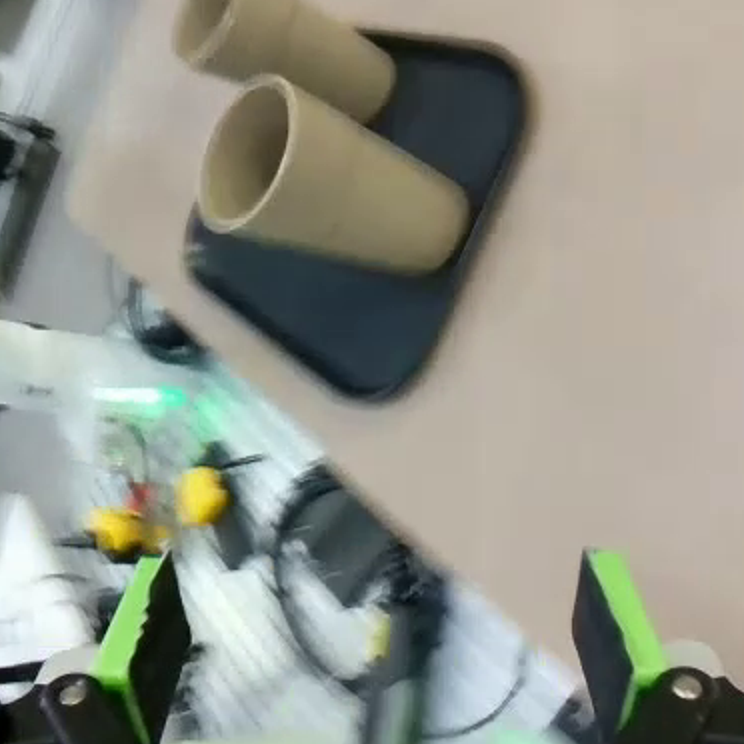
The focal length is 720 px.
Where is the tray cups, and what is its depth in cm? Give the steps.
Pixel: (327, 197)
Edge pixels: (298, 249), (369, 131)
Size in pixels = √((369 − 298)² + (249 − 131)²) = 138 px
True size ≈ 7.8 cm
Distance from the camera = focal length × true size / size in pixels = 720 × 7.8 / 138 = 40.7 cm
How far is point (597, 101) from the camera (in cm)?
40.6
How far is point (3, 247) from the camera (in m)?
3.797
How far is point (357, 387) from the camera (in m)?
0.504
